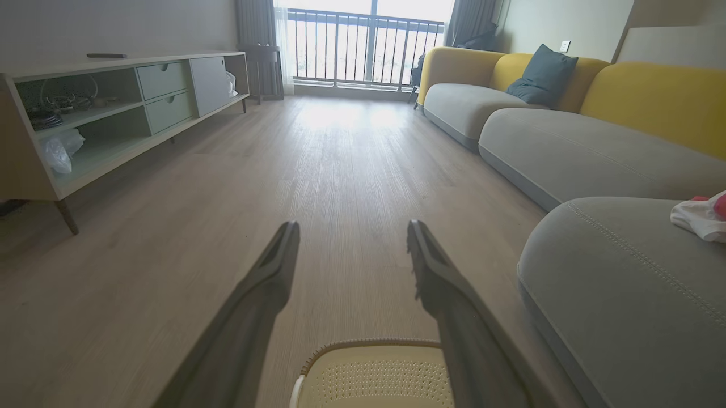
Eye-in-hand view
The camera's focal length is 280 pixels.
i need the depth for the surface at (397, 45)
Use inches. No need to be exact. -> 138 inches
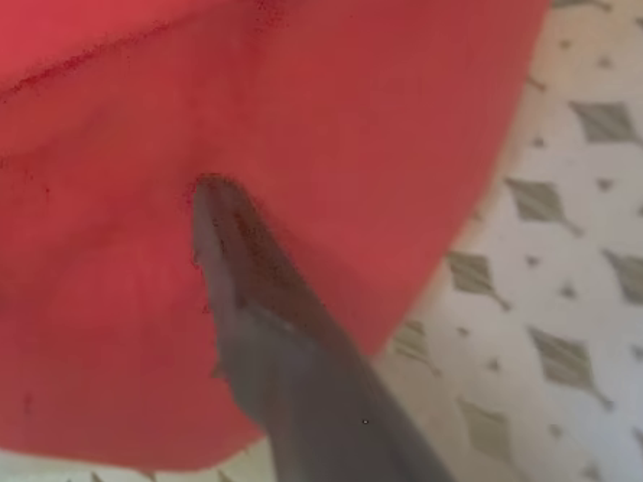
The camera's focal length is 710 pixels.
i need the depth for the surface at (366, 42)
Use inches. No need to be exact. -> 4 inches
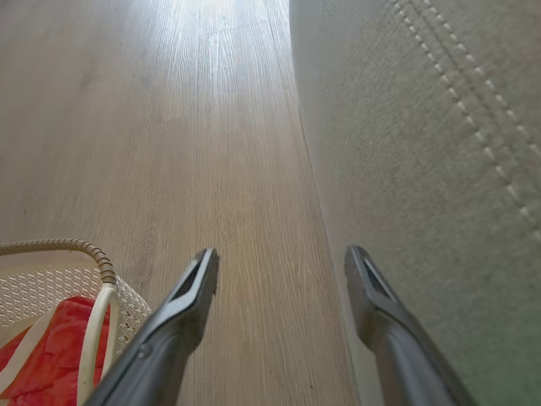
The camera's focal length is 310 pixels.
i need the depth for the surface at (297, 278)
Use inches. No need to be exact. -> 17 inches
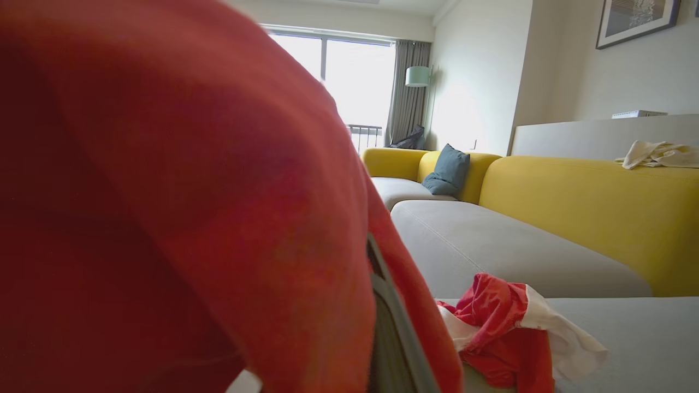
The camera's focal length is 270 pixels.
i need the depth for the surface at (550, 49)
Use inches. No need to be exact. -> 72 inches
